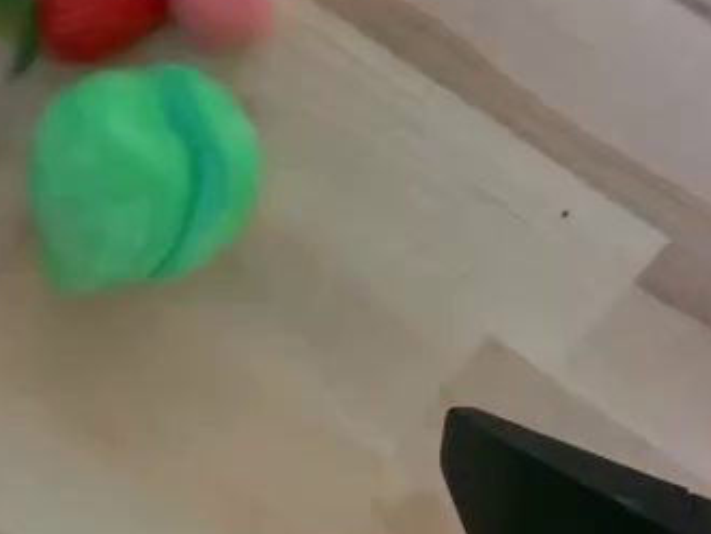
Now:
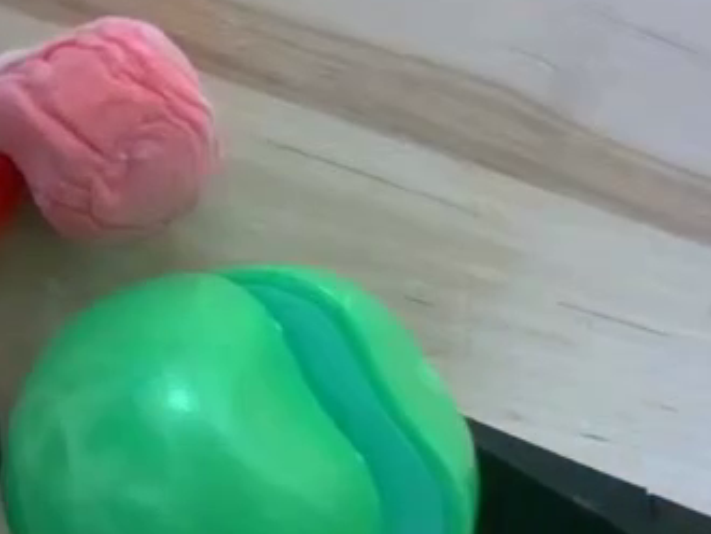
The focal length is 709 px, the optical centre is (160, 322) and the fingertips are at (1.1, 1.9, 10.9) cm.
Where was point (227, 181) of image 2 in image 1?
[279, 44]
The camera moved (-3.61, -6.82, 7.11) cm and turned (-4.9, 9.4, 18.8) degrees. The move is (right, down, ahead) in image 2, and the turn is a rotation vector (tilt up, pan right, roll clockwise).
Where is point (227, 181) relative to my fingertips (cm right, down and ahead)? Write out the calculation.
Match in image 1: (279, 44)
Lens distortion: small
Corrected for the turn = (279, 44) rotated by (4.9, -9.4, -18.8) degrees = (57, -32)
Shift in y = -32 − 181 = -213 px
Pixels from centre = -32 − 322 = -354 px
Depth = (focal length × move down − pixels from centre × move ahead) ÷ shift = (709 × (-6.82) − (-354) × 7.11) ÷ (-213) = (-4835.38 − (-2516.94)) ÷ (-213) = -2318.44 ÷ (-213) = 10.9 cm
Right of the camera = (x − centre x) × depth ÷ focal length = (227 − 160) × 10.9 ÷ 709 = 1.0 cm
Down from the camera = (y − centre y) × depth ÷ focal length = (181 − 322) × 10.9 ÷ 709 = -2.2 cm
Offset = (right, down, depth) − fingertips = (1.0, -2.2, 10.9) − (1.1, 1.9, 10.9) = (-0.1, -4.1, 0.0) cm
Between the fingers? no
